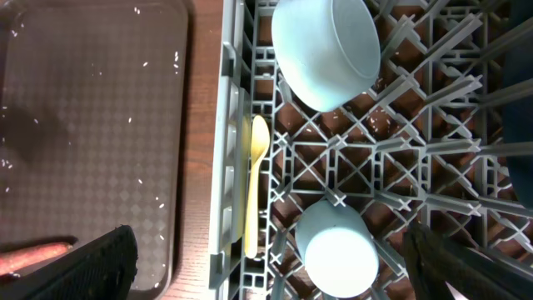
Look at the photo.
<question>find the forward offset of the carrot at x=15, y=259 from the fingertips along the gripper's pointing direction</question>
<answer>0.183m.</answer>
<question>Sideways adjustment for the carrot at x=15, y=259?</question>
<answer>0.324m to the left.</answer>
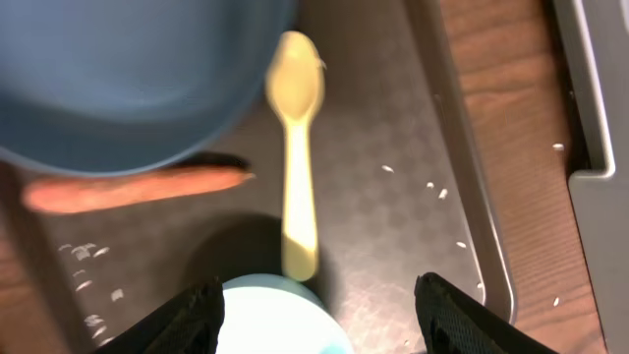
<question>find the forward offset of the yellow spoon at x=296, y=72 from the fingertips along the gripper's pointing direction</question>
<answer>0.136m.</answer>
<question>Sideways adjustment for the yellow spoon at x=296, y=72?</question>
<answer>0.012m to the left.</answer>
